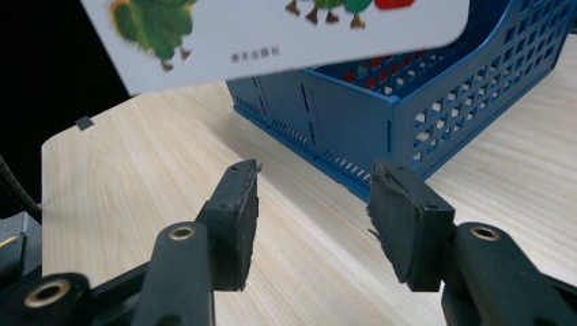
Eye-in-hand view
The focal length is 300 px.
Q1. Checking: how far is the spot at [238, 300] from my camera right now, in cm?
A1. 19.7 cm

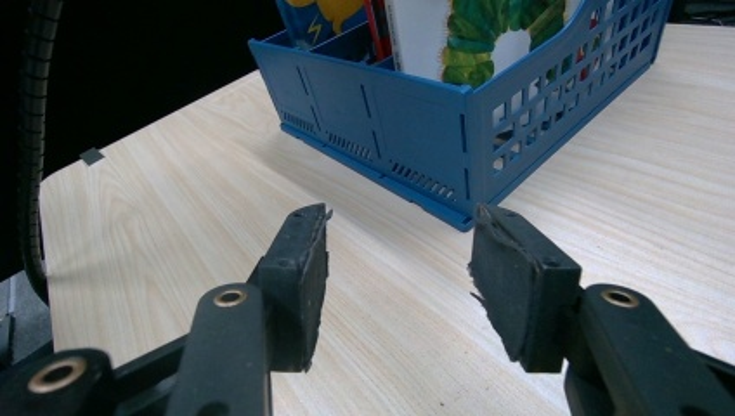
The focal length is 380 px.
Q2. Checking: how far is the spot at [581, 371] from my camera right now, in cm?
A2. 6.6 cm

